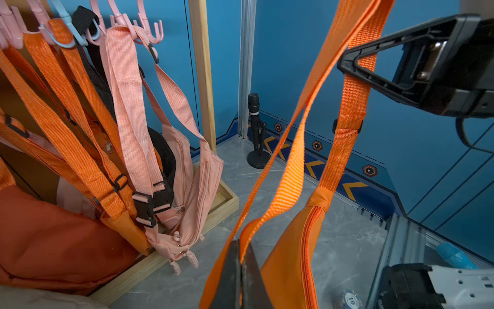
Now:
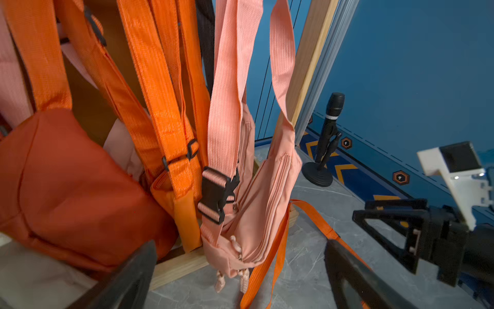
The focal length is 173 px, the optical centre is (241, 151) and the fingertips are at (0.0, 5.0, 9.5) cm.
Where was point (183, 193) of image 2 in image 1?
[118, 216]
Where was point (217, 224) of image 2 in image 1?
[152, 228]
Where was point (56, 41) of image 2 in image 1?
out of view
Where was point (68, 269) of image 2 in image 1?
[47, 292]
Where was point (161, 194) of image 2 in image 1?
[106, 220]
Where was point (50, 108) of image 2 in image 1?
[0, 189]
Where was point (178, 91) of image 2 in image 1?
[96, 148]
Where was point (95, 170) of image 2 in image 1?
[47, 219]
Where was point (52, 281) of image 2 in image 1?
[36, 301]
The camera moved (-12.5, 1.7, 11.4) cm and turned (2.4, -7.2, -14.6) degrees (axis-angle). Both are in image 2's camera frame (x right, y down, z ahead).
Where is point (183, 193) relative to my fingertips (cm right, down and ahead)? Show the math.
Same point in image 1: (118, 216)
Lens distortion: small
With the camera's turn undone = (118, 216) rotated by (-2.4, 7.2, 14.6) degrees = (135, 190)
Parallax in x = 135 - 183 = -48 px
Pixels from centre = 135 - 241 = -106 px
Depth = (focal length * move right - pixels from centre * move ahead) / parallax = (173 * (-12.5) - (-106) * 11.4) / (-48) = (-2162.5 - (-1208.4)) / (-48) = -954.1 / (-48) = 19.9 cm
Right of the camera: about -6.7 cm
Down from the camera: about 4.5 cm
Offset = (right, down, depth) - fingertips = (-6.7, 4.5, 19.9) - (0.0, 5.0, 9.5) = (-6.7, -0.5, 10.4) cm
Would closing now pinch that exact spot? no
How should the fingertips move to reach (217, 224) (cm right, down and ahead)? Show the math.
Same point in image 1: (152, 228)
Lens distortion: small
With the camera's turn undone = (152, 228) rotated by (-2.4, 7.2, 14.6) degrees = (160, 210)
Parallax in x = 160 - 217 = -57 px
Pixels from centre = 160 - 241 = -81 px
Depth = (focal length * move right - pixels from centre * move ahead) / parallax = (173 * (-12.5) - (-81) * 11.4) / (-57) = (-2162.5 - (-923.4)) / (-57) = -1239.1 / (-57) = 21.7 cm
Right of the camera: about -3.1 cm
Down from the camera: about 8.6 cm
Offset = (right, down, depth) - fingertips = (-3.1, 8.6, 21.7) - (0.0, 5.0, 9.5) = (-3.1, 3.6, 12.2) cm
Would closing now pinch that exact spot? no
